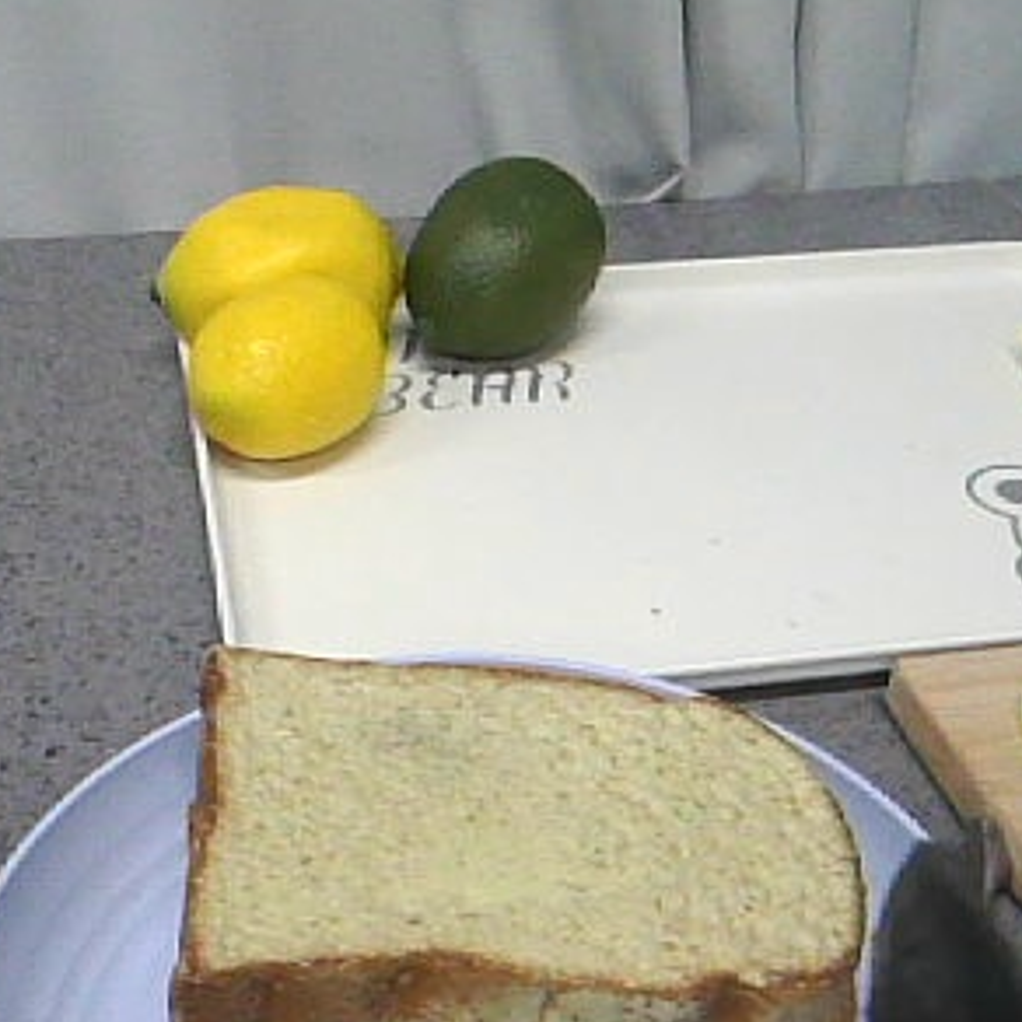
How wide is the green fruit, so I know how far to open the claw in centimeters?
7.0

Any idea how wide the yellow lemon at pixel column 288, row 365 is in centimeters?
6.7

